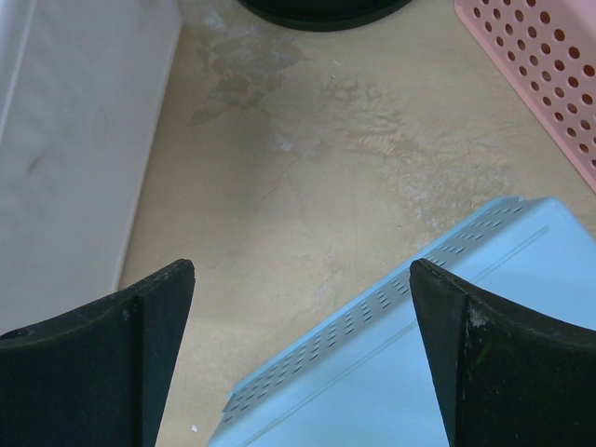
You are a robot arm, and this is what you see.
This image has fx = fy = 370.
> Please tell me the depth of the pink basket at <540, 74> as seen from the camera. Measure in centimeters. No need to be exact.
Its depth is about 27 centimeters.
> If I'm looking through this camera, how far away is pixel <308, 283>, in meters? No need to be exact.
Roughly 0.31 meters from the viewpoint.
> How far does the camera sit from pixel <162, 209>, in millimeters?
329 millimeters.
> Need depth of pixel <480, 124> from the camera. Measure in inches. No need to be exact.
Approximately 12 inches.
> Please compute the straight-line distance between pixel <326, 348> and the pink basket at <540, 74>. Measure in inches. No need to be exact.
The distance is about 10 inches.
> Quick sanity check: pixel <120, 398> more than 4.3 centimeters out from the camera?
Yes
